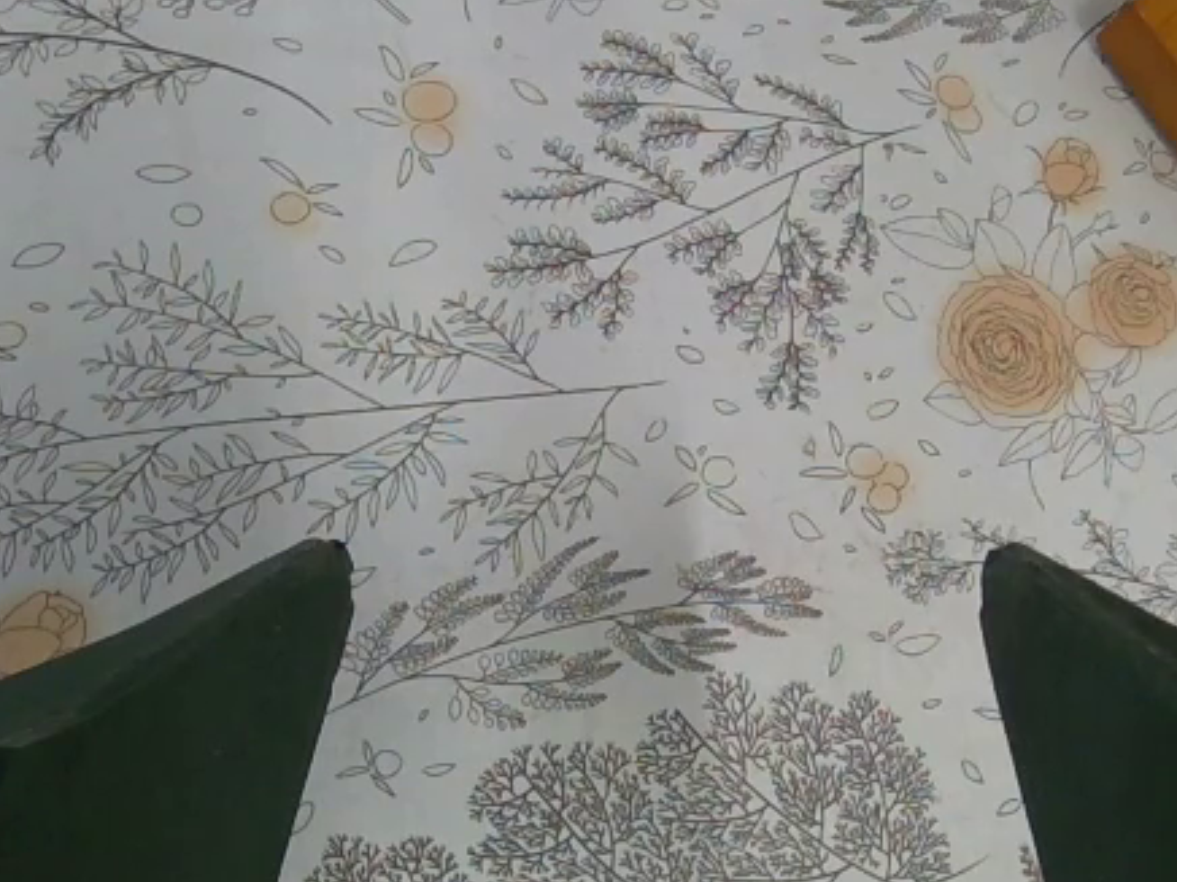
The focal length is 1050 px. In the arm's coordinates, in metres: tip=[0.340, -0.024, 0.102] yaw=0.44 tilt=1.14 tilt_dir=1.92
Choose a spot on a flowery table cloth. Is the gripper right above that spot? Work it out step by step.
Flowery table cloth: at (611, 198)
Going straight down, the gripper lands at: (585, 615)
Gap right in the picture ≈ 0.004 m
Gap up in the picture ≈ 0.102 m
Picture right, in the arm's axes = (cos(yaw), sin(yaw)) = (cos(0.44), sin(0.44)) = (0.905, 0.426)
Picture up, in the arm's axes = (-sin(yaw), cos(yaw)) = (-0.426, 0.905)
Move = gap right × picture right + gap up × picture up = 0.004 × (0.905, 0.426) + 0.102 × (-0.426, 0.905) = (-0.040, 0.094) m
New position = tip + move = (0.340, -0.024) + (-0.040, 0.094) = (0.300, 0.070) m
Length of the move = √((-0.040)² + 0.094²) = 0.102 m
Lined up (within 0.02 m)? 0.102 ≥ 0.02, so no
